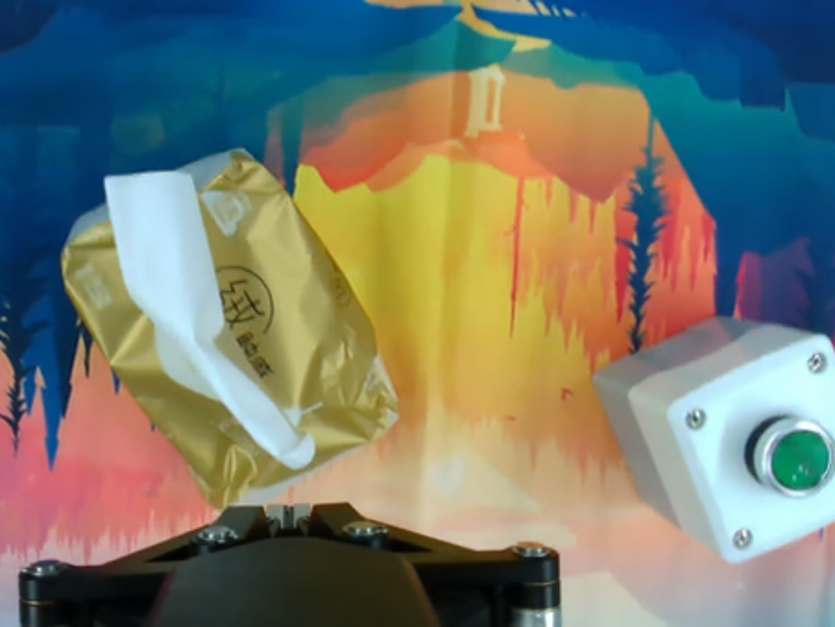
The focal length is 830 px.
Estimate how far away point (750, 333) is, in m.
0.348
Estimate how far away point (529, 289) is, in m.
0.381
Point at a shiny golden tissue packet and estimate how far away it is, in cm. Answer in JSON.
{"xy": [287, 339], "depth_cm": 31.9}
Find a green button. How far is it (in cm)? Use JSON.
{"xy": [741, 431], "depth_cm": 31.8}
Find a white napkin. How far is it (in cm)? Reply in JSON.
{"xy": [181, 295], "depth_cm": 28.5}
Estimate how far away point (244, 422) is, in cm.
29.8
